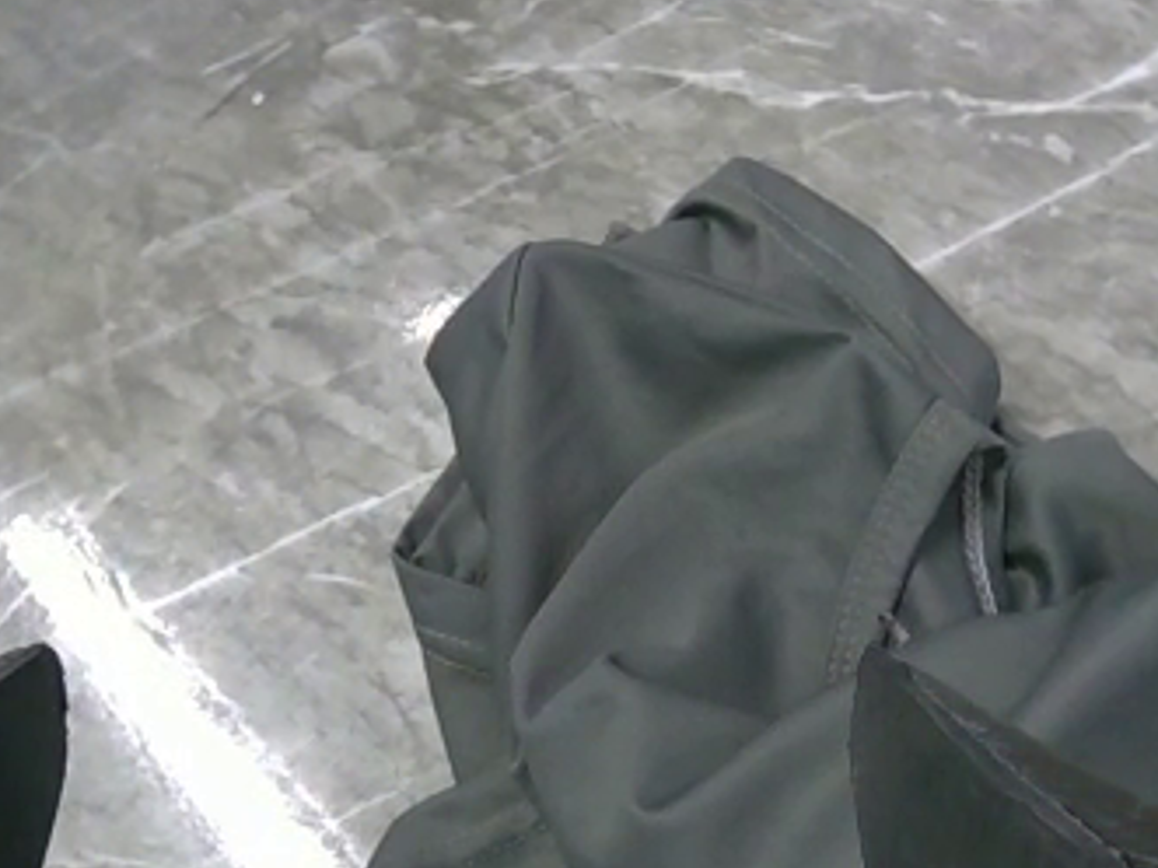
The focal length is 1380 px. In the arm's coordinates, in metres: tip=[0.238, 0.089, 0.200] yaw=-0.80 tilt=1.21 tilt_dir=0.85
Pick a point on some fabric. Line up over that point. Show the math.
Fabric: at (739, 470)
Where the gripper would land: (638, 825)
Gap right in the picture ≈ 0.023 m
Gap up in the picture ≈ 0.082 m
Picture right, in the arm's axes = (cos(yaw), sin(yaw)) = (cos(-0.80), sin(-0.80)) = (0.697, -0.717)
Picture up, in the arm's axes = (-sin(yaw), cos(yaw)) = (0.717, 0.697)
Move = gap right × picture right + gap up × picture up = 0.023 × (0.697, -0.717) + 0.082 × (0.717, 0.697) = (0.075, 0.041) m
Goal = tip + move = (0.238, 0.089) + (0.075, 0.041) = (0.313, 0.130) m
Distance to move = √(0.075² + 0.041²) = 0.085 m
Lined up before the move (within 0.02 m)? 0.085 ≥ 0.02, so no
